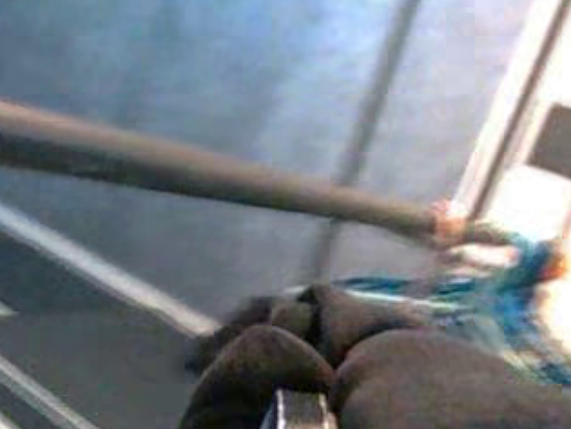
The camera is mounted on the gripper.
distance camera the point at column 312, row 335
5.1 inches.

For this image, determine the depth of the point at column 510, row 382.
3.8 inches.

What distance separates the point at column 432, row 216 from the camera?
22.6 inches.

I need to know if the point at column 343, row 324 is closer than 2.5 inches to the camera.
No.

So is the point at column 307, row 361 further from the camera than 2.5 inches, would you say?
Yes.

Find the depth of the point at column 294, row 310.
5.4 inches.

